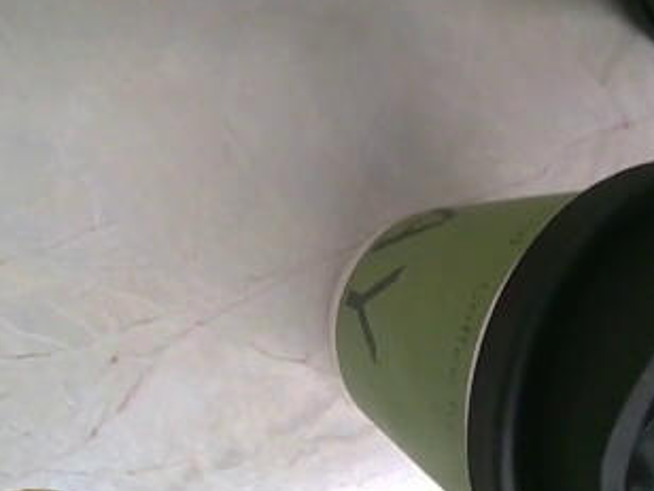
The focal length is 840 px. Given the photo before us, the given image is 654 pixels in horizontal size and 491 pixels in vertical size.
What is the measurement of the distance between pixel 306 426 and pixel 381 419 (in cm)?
3.6

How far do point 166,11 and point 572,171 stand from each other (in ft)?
0.43

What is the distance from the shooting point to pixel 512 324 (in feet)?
0.42

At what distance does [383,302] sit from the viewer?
0.19 m

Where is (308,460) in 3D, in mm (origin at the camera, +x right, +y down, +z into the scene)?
(-5, 59, 233)

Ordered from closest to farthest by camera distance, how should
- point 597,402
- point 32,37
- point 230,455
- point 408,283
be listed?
point 597,402 < point 408,283 < point 32,37 < point 230,455

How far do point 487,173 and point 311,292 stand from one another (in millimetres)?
65

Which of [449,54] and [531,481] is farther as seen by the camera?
[449,54]

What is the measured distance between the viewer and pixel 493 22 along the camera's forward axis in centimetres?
24.4

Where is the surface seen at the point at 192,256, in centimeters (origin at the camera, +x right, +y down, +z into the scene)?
(-3.4, 0.3, 21.7)

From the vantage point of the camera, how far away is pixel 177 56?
0.21m

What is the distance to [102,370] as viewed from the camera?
211mm

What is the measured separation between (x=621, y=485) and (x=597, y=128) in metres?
0.17

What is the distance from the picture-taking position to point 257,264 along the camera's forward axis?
0.734ft

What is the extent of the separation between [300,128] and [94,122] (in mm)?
52

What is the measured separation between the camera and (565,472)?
0.399 feet

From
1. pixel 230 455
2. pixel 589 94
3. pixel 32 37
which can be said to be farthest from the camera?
pixel 589 94

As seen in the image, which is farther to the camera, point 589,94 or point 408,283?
point 589,94

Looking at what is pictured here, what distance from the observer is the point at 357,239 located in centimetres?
23.4

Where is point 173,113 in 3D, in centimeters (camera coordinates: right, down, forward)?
(-3.8, -3.3, 21.2)

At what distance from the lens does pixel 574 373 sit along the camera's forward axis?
12.3cm

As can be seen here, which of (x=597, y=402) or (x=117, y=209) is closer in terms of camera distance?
(x=597, y=402)
